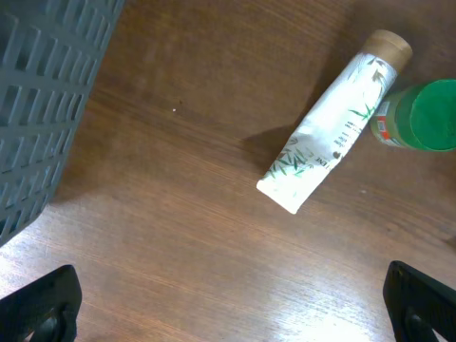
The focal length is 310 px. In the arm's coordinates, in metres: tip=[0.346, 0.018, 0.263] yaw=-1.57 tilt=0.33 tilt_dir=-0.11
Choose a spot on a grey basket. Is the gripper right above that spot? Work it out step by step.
Grey basket: pixel (17, 50)
Going straight down, the gripper lands at: (225, 171)
Offset right in the picture ≈ -0.122 m
Offset up in the picture ≈ 0.091 m
Picture right, in the arm's axes = (cos(yaw), sin(yaw)) = (cos(-1.57), sin(-1.57)) = (0.001, -1.000)
Picture up, in the arm's axes = (-sin(yaw), cos(yaw)) = (1.000, 0.001)
Move = offset right · picture right + offset up · picture up = -0.122 · (0.001, -1.000) + 0.091 · (1.000, 0.001) = (0.091, 0.122) m
New position = tip + move = (0.346, 0.018) + (0.091, 0.122) = (0.437, 0.140) m
Distance to move = √(0.091² + 0.122²) = 0.152 m
Lined up (within 0.02 m)? 0.152 ≥ 0.02, so no
